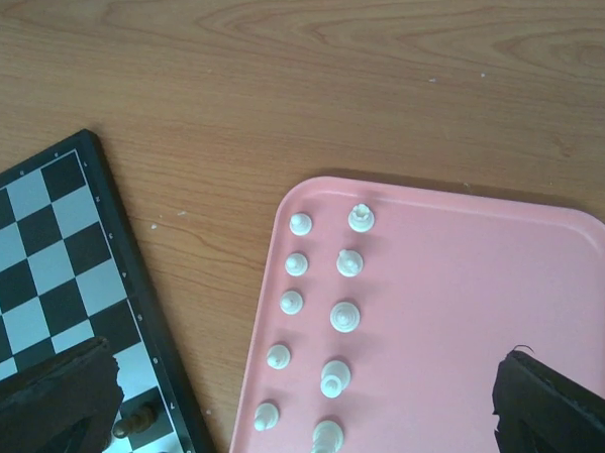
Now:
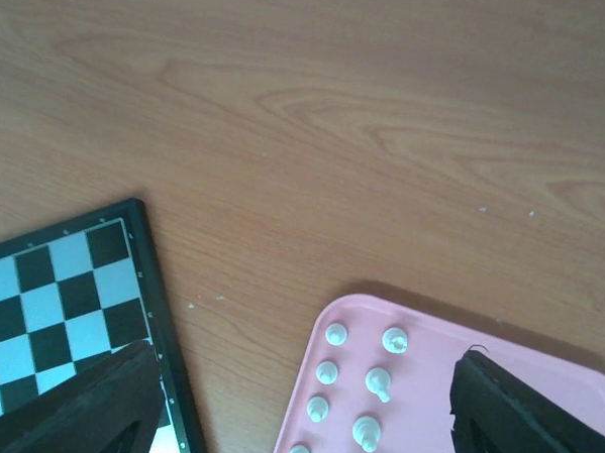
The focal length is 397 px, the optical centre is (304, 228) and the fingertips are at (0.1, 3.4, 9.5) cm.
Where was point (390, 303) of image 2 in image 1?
[351, 180]
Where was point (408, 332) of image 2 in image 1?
[374, 210]
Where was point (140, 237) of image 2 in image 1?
[95, 164]
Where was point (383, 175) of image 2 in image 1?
[328, 67]
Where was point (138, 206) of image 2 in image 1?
[91, 136]
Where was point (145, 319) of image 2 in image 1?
[107, 241]
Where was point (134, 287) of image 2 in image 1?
[93, 211]
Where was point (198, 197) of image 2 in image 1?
[150, 121]
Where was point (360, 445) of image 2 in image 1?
[339, 331]
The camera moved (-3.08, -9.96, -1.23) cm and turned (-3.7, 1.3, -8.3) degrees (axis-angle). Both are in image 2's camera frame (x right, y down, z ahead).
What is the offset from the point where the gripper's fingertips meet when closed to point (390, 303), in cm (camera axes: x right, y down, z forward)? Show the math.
In image 1: (351, 180)
Lens distortion: small
Without the rotation = (351, 180) rotated by (3.7, -1.3, 8.3) degrees = (351, 161)
Parallax in y = 161 − 303 = -142 px
Pixels from centre = 161 − 228 = -67 px
Depth = (focal length × move down − pixels from centre × move ahead) / parallax = (397 × (-9.96) − (-67) × (-1.23)) / (-142) = (-3954.12 − 82.41) / (-142) = -4036.53 / (-142) = 28.4 cm
Right of the camera = (x − centre x) × depth / focal length = (390 − 304) × 28.4 / 397 = 6.2 cm
Down from the camera = (y − centre y) × depth / focal length = (303 − 228) × 28.4 / 397 = 5.4 cm
Offset = (right, down, depth) − fingertips = (6.2, 5.4, 28.4) − (0.1, 3.4, 9.5) = (6.1, 2.0, 18.9) cm
Between the fingers? no
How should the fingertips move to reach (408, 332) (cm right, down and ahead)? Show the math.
In image 1: (374, 210)
Lens distortion: small
Without the rotation = (374, 210) rotated by (3.7, -1.3, 8.3) degrees = (369, 194)
Parallax in y = 194 − 332 = -138 px
Pixels from centre = 194 − 228 = -34 px
Depth = (focal length × move down − pixels from centre × move ahead) / parallax = (397 × (-9.96) − (-34) × (-1.23)) / (-138) = (-3954.12 − 41.82) / (-138) = -3995.94 / (-138) = 29.0 cm
Right of the camera = (x − centre x) × depth / focal length = (408 − 304) × 29.0 / 397 = 7.6 cm
Down from the camera = (y − centre y) × depth / focal length = (332 − 228) × 29.0 / 397 = 7.6 cm
Offset = (right, down, depth) − fingertips = (7.6, 7.6, 29.0) − (0.1, 3.4, 9.5) = (7.5, 4.2, 19.5) cm
Between the fingers? no
